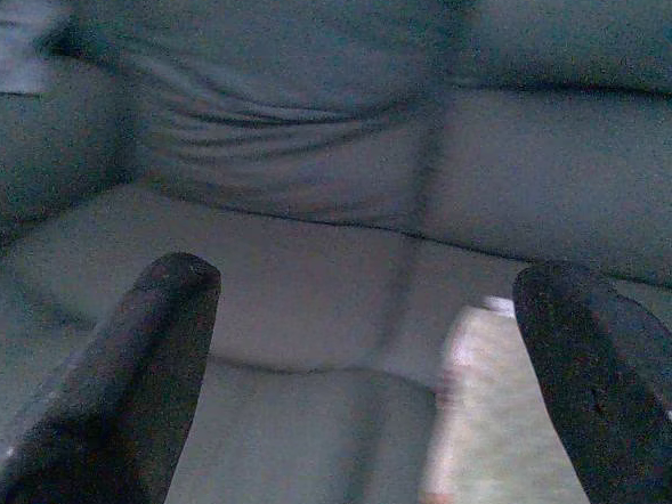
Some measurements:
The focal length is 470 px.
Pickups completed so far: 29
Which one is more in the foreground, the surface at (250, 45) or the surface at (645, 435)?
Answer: The surface at (645, 435).
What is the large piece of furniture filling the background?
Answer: A couch
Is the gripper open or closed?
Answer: The gripper is open.
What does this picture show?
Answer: A robot gripper's two dark fingers are in front of a grey-green couch with a pale, blurry item lying on it at the lower right.
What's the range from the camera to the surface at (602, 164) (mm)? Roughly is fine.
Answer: 663 mm.
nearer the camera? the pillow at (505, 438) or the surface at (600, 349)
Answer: The surface at (600, 349).
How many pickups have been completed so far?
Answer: 29 pickups have been completed so far.
